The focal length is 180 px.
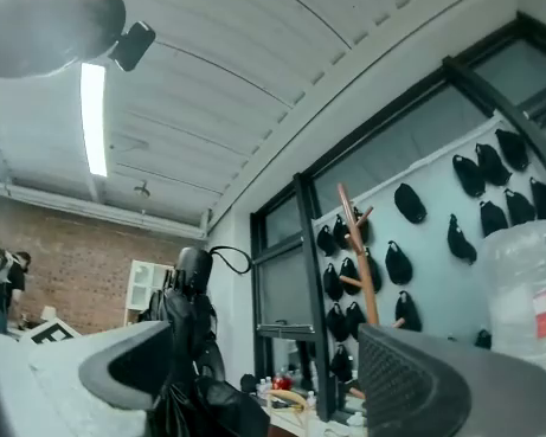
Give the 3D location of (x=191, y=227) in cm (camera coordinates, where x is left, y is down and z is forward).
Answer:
(129.5, 13.5, 267.5)

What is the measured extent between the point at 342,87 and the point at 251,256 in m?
1.95

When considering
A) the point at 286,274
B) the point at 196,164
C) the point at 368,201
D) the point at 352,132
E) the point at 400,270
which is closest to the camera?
the point at 400,270

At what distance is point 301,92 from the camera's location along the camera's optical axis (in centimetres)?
142.0

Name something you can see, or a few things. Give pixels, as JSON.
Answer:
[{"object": "umbrella", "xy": [191, 403]}]

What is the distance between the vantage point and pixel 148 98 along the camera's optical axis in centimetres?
124.7

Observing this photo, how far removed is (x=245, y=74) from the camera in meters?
1.24

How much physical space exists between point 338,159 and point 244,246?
4.742ft

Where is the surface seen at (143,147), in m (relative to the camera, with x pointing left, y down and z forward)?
(1.404, -0.824, 1.662)

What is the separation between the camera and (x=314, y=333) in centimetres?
116.6

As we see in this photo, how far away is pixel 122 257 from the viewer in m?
2.09

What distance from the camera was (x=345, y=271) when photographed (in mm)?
1186

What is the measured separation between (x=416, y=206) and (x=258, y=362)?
2.02 metres

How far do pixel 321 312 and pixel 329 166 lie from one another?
131.5 centimetres

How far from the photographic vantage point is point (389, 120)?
1.25m

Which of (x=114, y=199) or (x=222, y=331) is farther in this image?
(x=114, y=199)

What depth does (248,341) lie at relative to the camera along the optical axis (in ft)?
5.46

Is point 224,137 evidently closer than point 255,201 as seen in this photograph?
Yes
